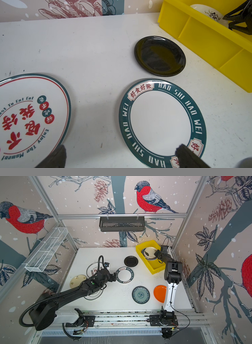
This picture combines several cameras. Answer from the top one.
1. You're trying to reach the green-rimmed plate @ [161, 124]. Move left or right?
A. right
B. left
A
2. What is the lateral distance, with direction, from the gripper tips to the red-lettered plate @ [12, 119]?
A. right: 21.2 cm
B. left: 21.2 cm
B
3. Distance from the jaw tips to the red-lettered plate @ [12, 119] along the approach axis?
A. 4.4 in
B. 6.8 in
A
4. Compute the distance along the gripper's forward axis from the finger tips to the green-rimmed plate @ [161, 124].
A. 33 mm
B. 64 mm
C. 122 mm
C
